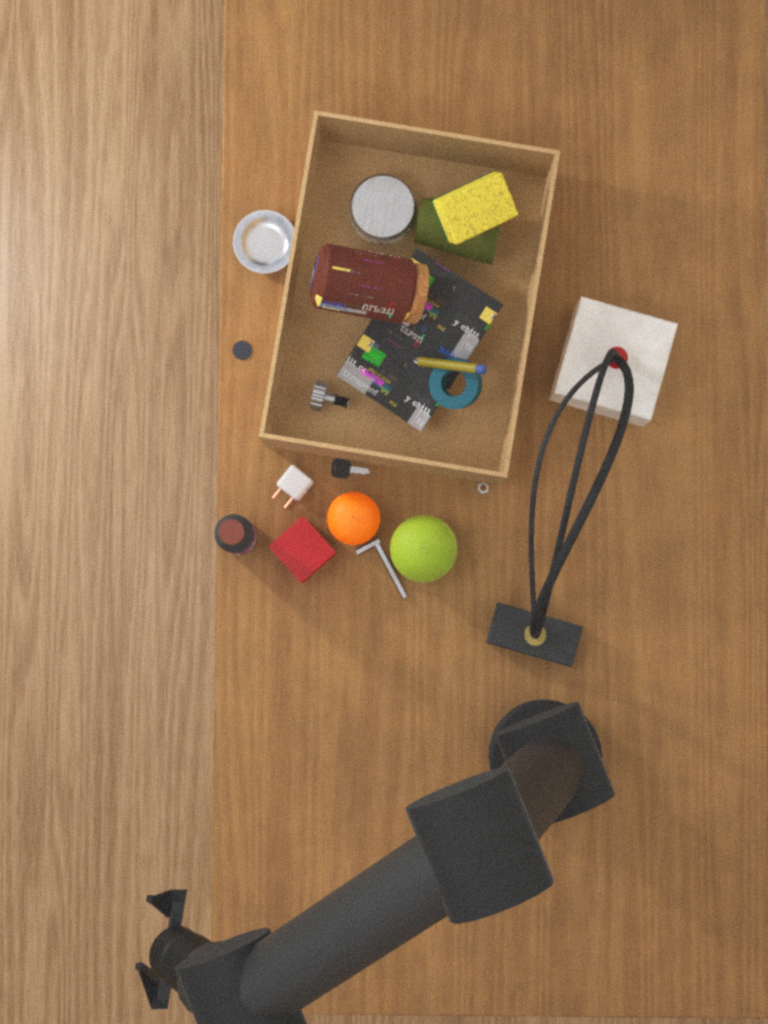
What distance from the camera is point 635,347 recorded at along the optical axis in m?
2.27

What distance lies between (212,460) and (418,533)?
0.76 m

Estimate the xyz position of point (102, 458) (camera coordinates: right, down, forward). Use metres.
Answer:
(-0.445, -0.085, 2.940)

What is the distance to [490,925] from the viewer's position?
7.548 feet

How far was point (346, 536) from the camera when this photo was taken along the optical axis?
2.28 meters

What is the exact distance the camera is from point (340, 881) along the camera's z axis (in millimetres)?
2303

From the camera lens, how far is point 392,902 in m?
1.76

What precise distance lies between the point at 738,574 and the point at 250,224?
2.476ft

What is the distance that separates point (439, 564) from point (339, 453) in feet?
0.60

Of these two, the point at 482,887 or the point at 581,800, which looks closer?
the point at 482,887

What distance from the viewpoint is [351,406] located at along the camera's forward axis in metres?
2.33

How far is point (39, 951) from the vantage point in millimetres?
2895

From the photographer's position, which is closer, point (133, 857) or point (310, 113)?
point (310, 113)

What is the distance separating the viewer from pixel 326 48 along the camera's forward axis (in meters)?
2.36

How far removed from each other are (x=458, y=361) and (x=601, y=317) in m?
0.18

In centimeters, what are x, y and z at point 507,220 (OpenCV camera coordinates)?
(15.6, -36.9, 234.9)

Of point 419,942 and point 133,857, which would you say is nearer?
point 419,942
